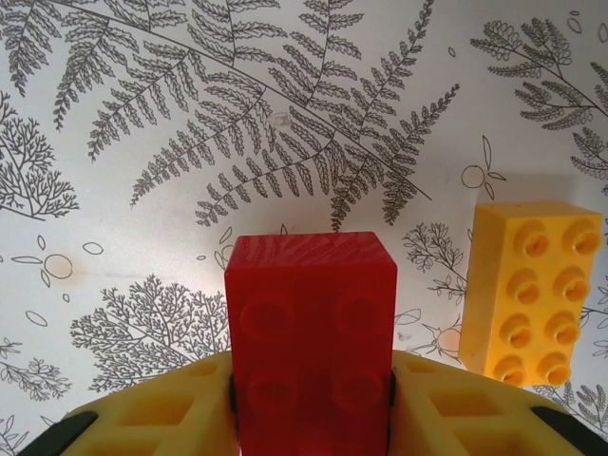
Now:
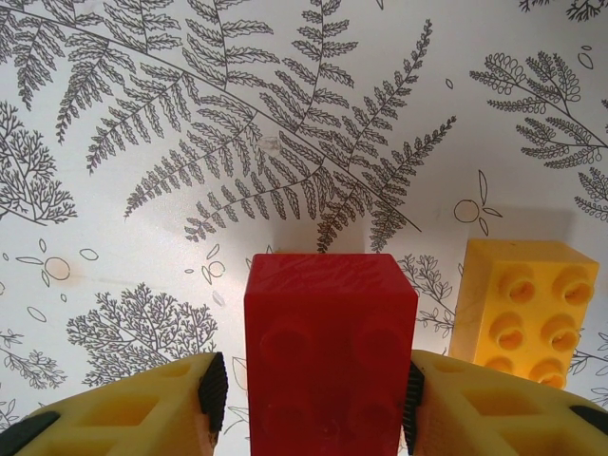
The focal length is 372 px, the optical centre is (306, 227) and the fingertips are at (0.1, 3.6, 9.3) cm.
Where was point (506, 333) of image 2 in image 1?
[523, 289]
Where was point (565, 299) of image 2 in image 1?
[576, 250]
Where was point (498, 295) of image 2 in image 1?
[513, 252]
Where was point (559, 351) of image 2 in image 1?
[572, 301]
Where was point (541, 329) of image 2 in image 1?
[554, 282]
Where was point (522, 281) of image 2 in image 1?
[537, 235]
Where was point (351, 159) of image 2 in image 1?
[362, 131]
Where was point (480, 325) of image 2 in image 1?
[497, 283]
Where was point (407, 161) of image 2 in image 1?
[415, 130]
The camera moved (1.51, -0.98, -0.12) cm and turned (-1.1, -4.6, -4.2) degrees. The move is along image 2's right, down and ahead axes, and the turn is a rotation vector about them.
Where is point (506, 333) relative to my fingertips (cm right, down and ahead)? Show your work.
Match in image 1: (523, 289)
Lens distortion: small
Without the rotation = (523, 289) rotated by (1.1, 4.6, 4.2) degrees = (559, 302)
Parallax in x = 559 - 506 = 53 px
Pixels from centre = 559 - 306 = 253 px
Depth = (focal length × move right - pixels from centre × move ahead) / parallax = (372 × 1.51 - 253 × (-0.12)) / 53 = (561.72 - (-30.36)) / 53 = 592.08 / 53 = 11.2 cm
Right of the camera = (x - centre x) × depth / focal length = (506 - 306) × 11.2 / 372 = 6.0 cm
Down from the camera = (y - centre y) × depth / focal length = (333 - 227) × 11.2 / 372 = 3.2 cm
From the fingertips = (right, down, depth) - fingertips = (6.0, 3.2, 11.2) - (0.1, 3.6, 9.3) = (5.9, -0.4, 1.9) cm
Would closing now pinch that exact spot? no
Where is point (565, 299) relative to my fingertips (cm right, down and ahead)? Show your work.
Match in image 1: (576, 250)
Lens distortion: small
Without the rotation = (576, 250) rotated by (1.1, 4.6, 4.2) degrees = (622, 266)
Parallax in x = 622 - 565 = 57 px
Pixels from centre = 622 - 306 = 316 px
Depth = (focal length × move right - pixels from centre × move ahead) / parallax = (372 × 1.51 - 316 × (-0.12)) / 57 = (561.72 - (-37.92)) / 57 = 599.64 / 57 = 10.5 cm
Right of the camera = (x - centre x) × depth / focal length = (565 - 306) × 10.5 / 372 = 7.3 cm
Down from the camera = (y - centre y) × depth / focal length = (299 - 227) × 10.5 / 372 = 2.0 cm
From the fingertips = (right, down, depth) - fingertips = (7.3, 2.0, 10.5) - (0.1, 3.6, 9.3) = (7.2, -1.6, 1.2) cm
Would closing now pinch that exact spot? no
